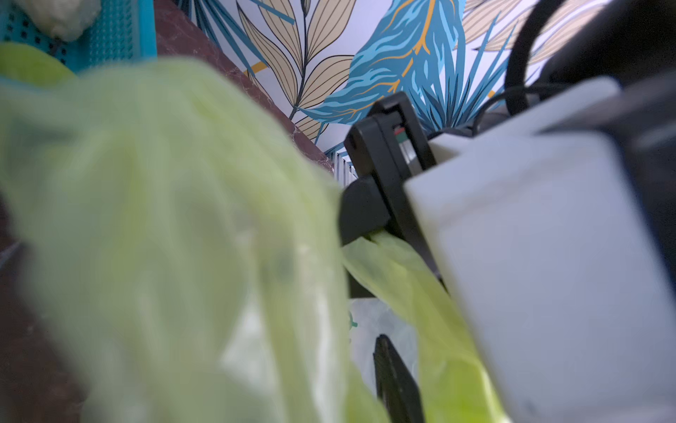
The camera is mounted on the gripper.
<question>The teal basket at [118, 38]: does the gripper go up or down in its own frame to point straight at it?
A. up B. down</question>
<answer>A</answer>
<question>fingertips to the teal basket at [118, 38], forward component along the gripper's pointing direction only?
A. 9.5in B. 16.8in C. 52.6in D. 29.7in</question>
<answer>A</answer>
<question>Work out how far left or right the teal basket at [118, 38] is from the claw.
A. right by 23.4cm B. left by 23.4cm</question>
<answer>B</answer>
